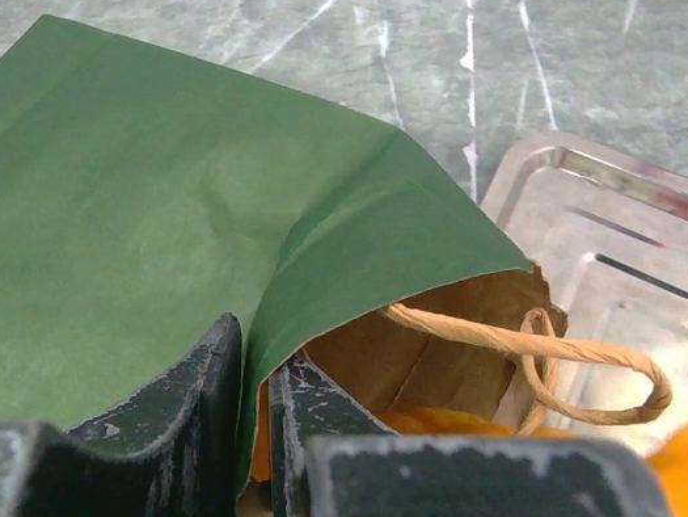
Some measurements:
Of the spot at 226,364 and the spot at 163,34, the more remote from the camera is the spot at 163,34.
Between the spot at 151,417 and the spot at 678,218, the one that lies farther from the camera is the spot at 678,218.
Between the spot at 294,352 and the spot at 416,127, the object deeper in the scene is the spot at 416,127.
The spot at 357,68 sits 15.3 inches from the camera.
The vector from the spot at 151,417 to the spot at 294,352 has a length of 1.5 inches.
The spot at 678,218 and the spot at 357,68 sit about 8.5 inches from each other.
